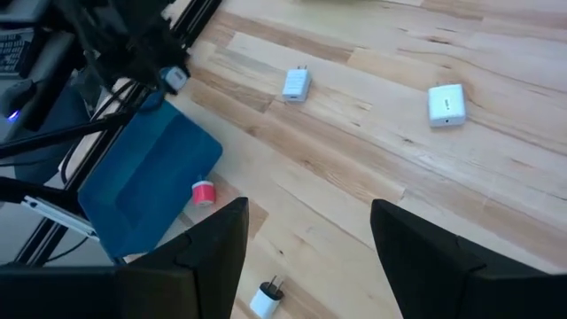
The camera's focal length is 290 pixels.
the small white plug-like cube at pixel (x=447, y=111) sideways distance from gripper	190 mm right
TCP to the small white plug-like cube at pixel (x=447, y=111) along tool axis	254 mm
